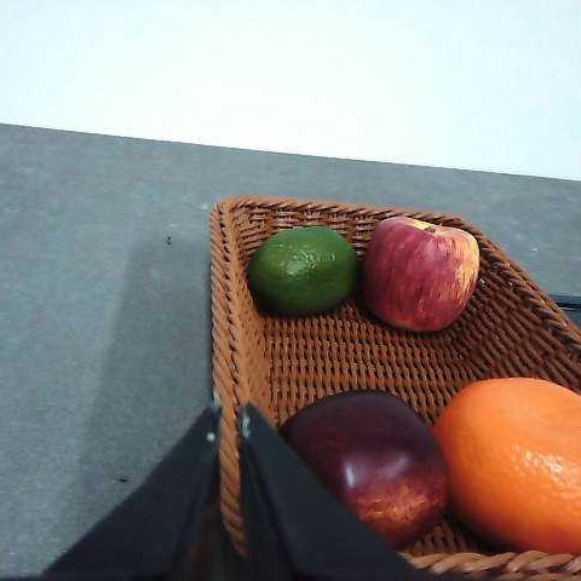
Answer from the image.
Which of the red-yellow apple at (420, 266) or the orange at (523, 441) is the shorter distance from the camera?
The orange.

The red-yellow apple at (420, 266) — how wide is it in reality?
About 67 mm.

The green lime-like fruit: how wide?
About 71 mm.

How far back from the lens is the green lime-like fruit?
About 336 mm.

